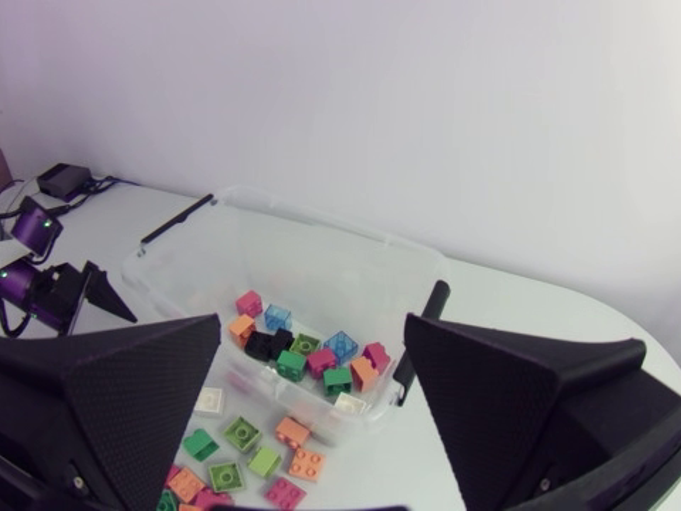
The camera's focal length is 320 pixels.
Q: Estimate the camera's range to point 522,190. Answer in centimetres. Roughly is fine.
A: Approximately 46 cm
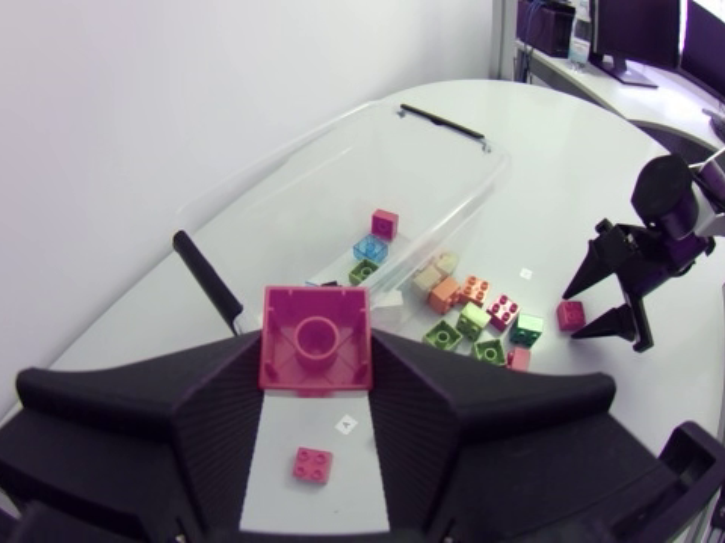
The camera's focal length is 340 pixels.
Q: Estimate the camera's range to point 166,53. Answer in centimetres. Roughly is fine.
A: Approximately 33 cm
